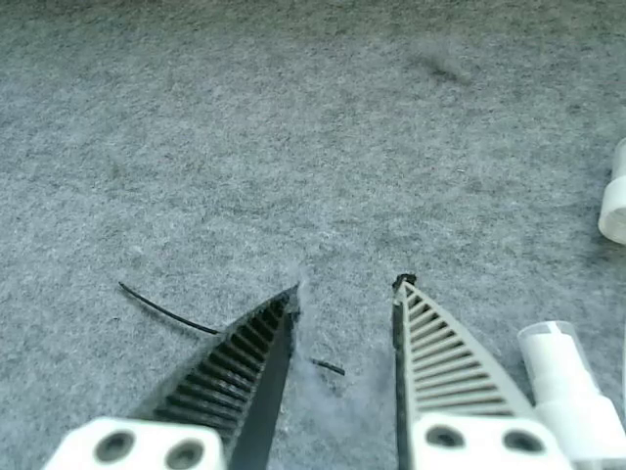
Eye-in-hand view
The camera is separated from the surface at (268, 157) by 23 centimetres.
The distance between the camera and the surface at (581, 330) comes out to 15 centimetres.
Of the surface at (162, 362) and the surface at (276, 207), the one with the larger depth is the surface at (276, 207).
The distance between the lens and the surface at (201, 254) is 20 centimetres.
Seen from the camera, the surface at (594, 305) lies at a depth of 16 centimetres.
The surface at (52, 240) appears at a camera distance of 22 centimetres.
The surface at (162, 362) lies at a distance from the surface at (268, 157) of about 11 centimetres.
